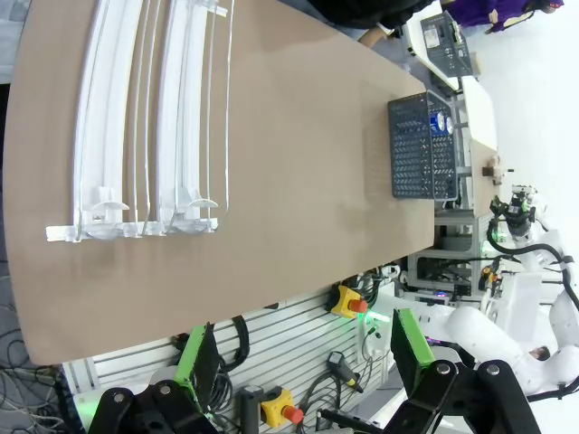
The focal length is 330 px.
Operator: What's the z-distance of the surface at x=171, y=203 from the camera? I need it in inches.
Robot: 16.9
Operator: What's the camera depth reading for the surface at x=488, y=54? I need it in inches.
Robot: 142.0
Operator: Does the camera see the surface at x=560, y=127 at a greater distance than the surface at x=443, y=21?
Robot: yes
